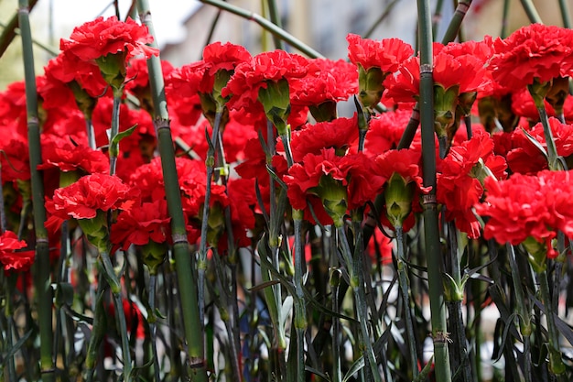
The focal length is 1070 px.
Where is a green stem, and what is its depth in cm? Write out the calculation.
Location: (205, 212)
Edge pixels: (200, 321), (218, 110)
Span in the image = √((218 - 200)² + (321 - 110)²) = 212 px
True span ≈ 15.0 cm
Distance from the camera = focal length · true span / span in the image = 1070 · 15.0 / 212 = 75.7 cm
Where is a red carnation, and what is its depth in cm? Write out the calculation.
Location: (467, 180)
Edge pixels: (456, 225), (481, 132)
Span in the image = √((481 - 456)² + (225 - 132)²) = 96 px
True span ≈ 6.1 cm
Distance from the camera = focal length · true span / span in the image = 1070 · 6.1 / 96 = 68.0 cm
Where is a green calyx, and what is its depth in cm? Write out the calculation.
Location: (276, 103)
Edge pixels: (273, 81), (281, 135)
Span in the image = √((281 - 273)² + (135 - 81)²) = 55 px
True span ≈ 3.7 cm
Distance from the camera = focal length · true span / span in the image = 1070 · 3.7 / 55 = 72.0 cm
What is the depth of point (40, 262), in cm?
83.1
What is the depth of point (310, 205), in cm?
70.3
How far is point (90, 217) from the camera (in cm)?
73.3
